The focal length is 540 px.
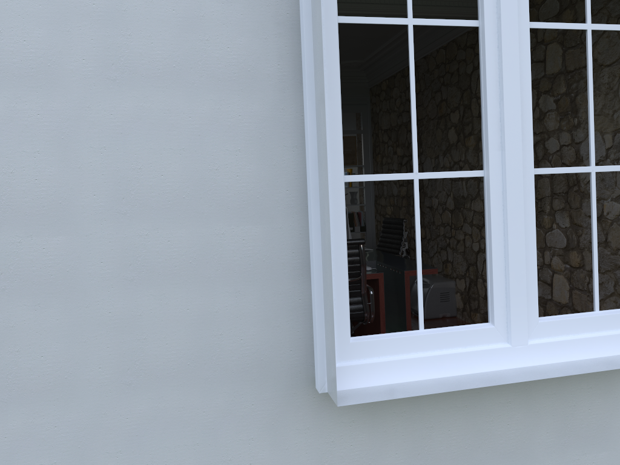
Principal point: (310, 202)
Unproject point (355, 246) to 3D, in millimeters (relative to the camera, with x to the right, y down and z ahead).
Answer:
(306, 299, 3631)

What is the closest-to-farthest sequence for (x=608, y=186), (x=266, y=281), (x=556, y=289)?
(x=266, y=281)
(x=608, y=186)
(x=556, y=289)

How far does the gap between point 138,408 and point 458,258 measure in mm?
4128

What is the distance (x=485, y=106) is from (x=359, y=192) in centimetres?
649

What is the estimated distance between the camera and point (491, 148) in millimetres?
1950

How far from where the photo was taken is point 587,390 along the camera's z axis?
7.21 feet

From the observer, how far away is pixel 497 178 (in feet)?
6.42

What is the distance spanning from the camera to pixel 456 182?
17.5ft

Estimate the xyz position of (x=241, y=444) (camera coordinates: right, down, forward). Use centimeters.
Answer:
(-24, 85, 189)

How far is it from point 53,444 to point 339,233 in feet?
3.83

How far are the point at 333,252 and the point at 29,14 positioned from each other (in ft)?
4.11

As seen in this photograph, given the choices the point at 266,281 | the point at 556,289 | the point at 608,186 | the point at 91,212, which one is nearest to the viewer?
the point at 91,212

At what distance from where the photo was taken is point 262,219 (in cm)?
189

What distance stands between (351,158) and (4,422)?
21.2ft

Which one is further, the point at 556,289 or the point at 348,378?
the point at 556,289

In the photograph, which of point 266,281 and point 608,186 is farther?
point 608,186

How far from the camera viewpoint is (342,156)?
1829 millimetres

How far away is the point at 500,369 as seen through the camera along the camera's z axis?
1.96 m

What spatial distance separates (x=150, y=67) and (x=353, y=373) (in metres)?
1.25

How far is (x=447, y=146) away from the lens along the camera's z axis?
552 centimetres

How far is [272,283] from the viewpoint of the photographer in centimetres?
191

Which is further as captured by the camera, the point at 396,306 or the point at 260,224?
the point at 396,306

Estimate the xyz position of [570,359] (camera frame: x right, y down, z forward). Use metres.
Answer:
(0.98, 0.59, 2.02)
